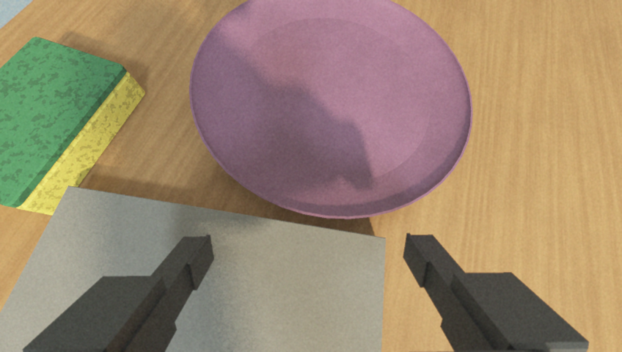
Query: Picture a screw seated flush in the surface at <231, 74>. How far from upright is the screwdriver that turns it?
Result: 13°
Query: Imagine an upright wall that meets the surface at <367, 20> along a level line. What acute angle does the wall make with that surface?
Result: 75°
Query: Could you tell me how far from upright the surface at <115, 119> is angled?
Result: 0°
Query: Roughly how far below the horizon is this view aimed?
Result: 70°
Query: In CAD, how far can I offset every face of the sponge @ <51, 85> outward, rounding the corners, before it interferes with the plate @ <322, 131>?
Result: 1.5 inches
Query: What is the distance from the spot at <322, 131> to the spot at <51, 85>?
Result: 7.0 inches
